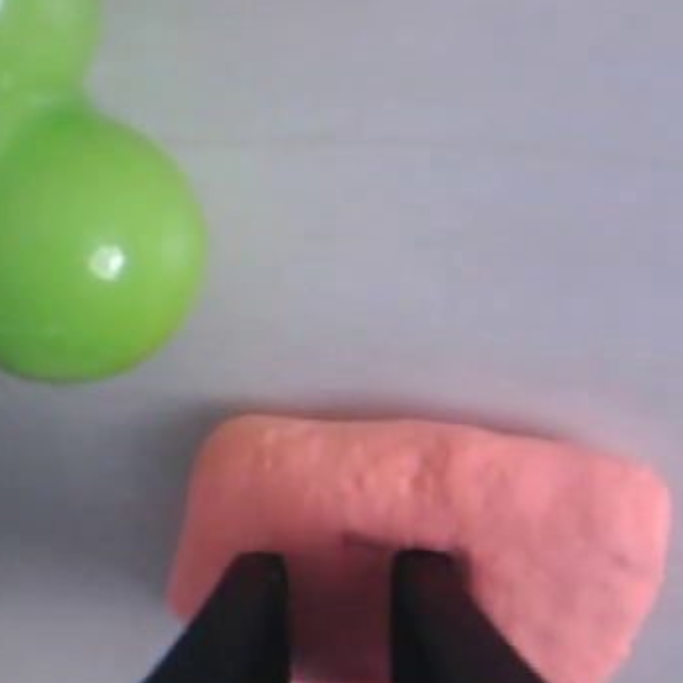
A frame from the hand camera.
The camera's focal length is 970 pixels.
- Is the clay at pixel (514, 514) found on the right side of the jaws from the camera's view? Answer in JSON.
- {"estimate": true}
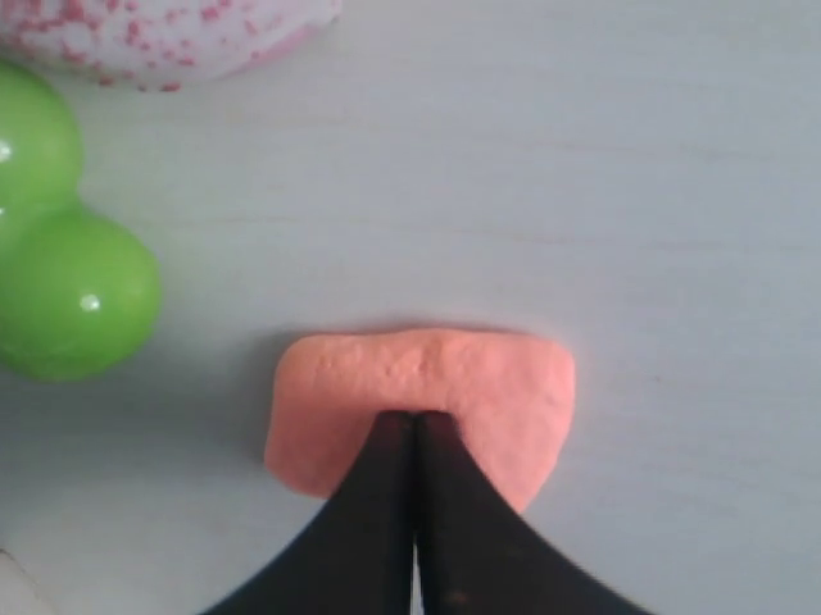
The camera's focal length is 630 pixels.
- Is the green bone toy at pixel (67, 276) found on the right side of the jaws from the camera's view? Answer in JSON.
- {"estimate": false}
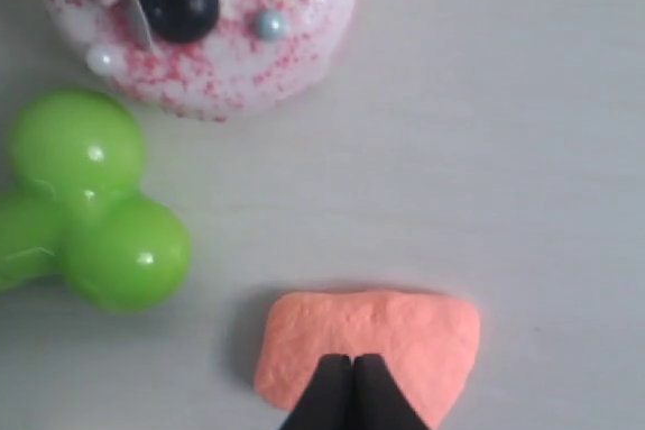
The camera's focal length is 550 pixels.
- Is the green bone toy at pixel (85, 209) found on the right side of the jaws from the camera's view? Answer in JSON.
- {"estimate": false}
